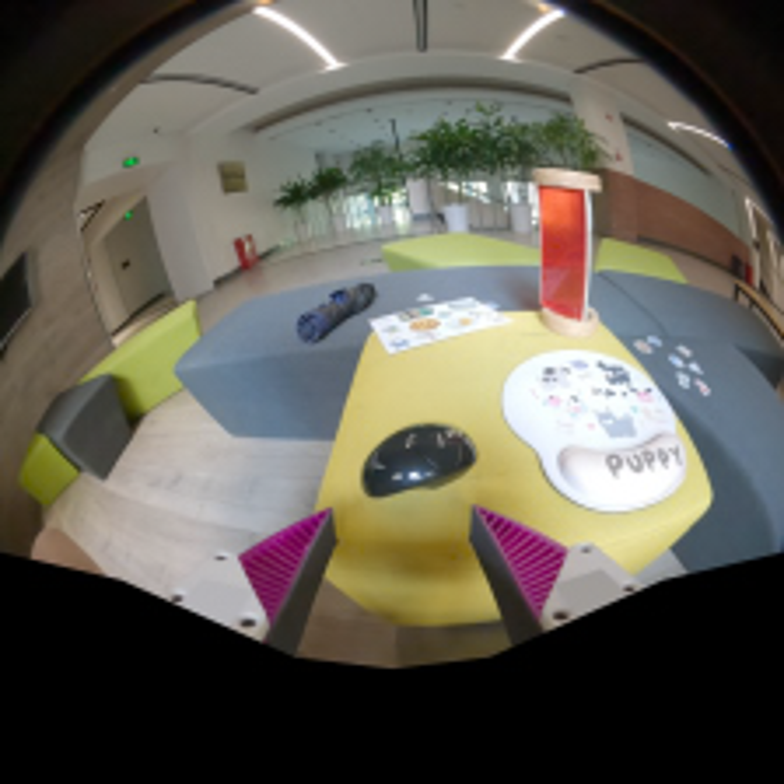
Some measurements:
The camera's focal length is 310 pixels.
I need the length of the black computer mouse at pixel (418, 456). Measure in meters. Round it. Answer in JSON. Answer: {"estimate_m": 0.10}
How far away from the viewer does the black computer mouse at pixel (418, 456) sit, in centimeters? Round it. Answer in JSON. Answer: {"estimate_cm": 25}
